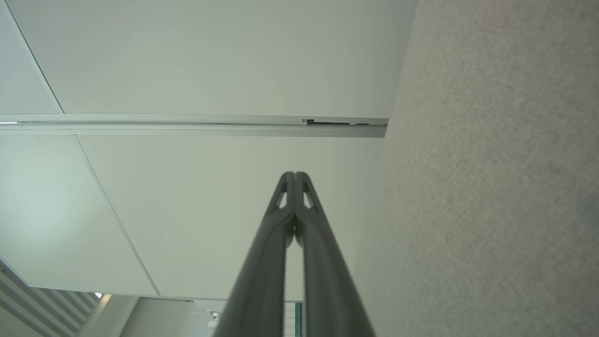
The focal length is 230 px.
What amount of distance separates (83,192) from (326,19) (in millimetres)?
1049

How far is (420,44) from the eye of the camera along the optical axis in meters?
0.282

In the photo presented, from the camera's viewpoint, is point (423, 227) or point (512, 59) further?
point (423, 227)

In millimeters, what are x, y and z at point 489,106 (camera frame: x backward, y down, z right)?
(-165, -45, 143)

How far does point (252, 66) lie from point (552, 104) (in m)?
0.615

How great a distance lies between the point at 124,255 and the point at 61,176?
45.1 cm

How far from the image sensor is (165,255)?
3.453ft

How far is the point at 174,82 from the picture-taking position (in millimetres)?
646

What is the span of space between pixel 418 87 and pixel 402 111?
0.050m

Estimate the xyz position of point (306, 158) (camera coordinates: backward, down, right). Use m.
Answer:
(-0.773, -0.024, 0.028)

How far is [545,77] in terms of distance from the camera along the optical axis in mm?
124

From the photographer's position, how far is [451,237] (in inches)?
8.14

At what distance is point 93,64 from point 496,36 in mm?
875

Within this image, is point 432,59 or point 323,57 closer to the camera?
point 432,59

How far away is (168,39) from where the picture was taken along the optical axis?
58.5 cm

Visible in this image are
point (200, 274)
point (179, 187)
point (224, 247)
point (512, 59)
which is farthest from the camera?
point (200, 274)

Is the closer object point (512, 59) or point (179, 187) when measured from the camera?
point (512, 59)

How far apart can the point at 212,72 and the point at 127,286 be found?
1.261 m

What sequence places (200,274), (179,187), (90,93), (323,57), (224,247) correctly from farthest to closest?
(200,274) > (224,247) > (179,187) > (90,93) > (323,57)

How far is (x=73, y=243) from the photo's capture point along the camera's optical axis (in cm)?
101.0

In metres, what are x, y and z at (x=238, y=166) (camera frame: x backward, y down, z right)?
(-0.794, 0.003, -0.205)

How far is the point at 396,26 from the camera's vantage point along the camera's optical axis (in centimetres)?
55.1

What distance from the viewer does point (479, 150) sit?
175 millimetres
